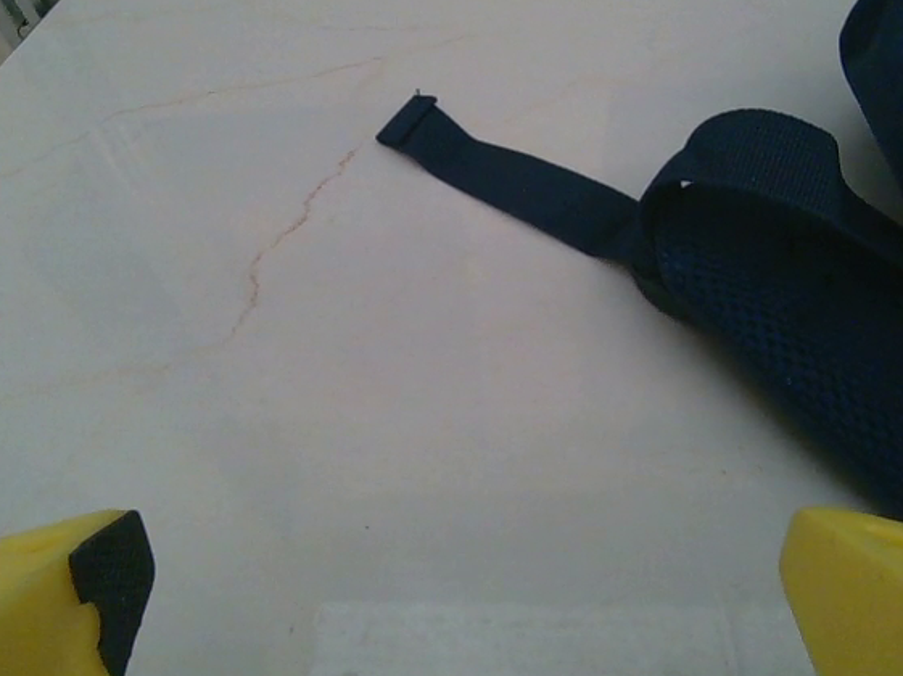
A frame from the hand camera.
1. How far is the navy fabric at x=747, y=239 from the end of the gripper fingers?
11 centimeters
